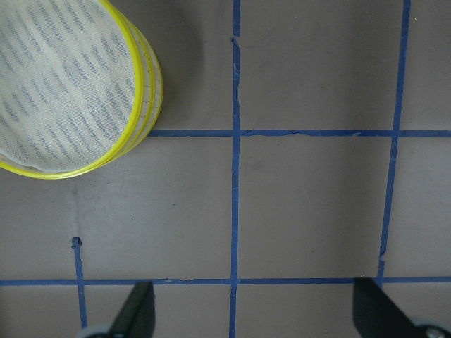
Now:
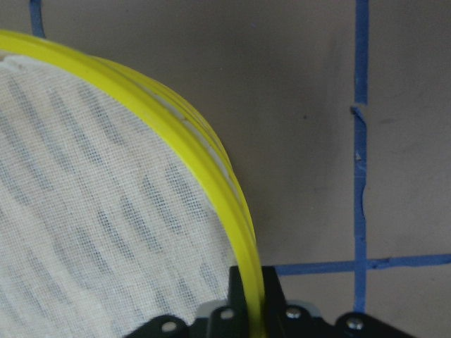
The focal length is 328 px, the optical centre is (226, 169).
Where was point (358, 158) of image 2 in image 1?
[234, 67]
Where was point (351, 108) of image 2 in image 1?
[231, 38]
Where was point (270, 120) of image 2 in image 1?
[186, 42]
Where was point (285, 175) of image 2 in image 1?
[193, 75]
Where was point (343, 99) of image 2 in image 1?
[226, 33]
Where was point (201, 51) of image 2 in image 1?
out of view
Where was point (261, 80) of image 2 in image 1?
[181, 18]
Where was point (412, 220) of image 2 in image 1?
[265, 107]
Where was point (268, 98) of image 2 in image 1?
[185, 29]
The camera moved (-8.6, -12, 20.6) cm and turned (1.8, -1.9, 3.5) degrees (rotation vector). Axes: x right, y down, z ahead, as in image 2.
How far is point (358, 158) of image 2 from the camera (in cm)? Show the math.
Match in image 1: (234, 67)
Lens distortion: small
Without the rotation = (234, 67) rotated by (-1.8, 1.9, -3.5) degrees = (239, 77)
Parallax in x = 239 - 358 = -119 px
Pixels from centre = 239 - 226 = 13 px
Depth = (focal length * move right - pixels from centre * move ahead) / parallax = (328 * (-8.6) - 13 * 20.6) / (-119) = (-2820.8 - 267.8) / (-119) = -3088.6 / (-119) = 26.0 cm
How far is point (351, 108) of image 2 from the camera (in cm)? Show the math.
Match in image 1: (231, 38)
Lens distortion: small
Without the rotation = (231, 38) rotated by (-1.8, 1.9, -3.5) degrees = (234, 49)
Parallax in x = 234 - 351 = -117 px
Pixels from centre = 234 - 226 = 8 px
Depth = (focal length * move right - pixels from centre * move ahead) / parallax = (328 * (-8.6) - 8 * 20.6) / (-117) = (-2820.8 - 164.8) / (-117) = -2985.6 / (-117) = 25.5 cm
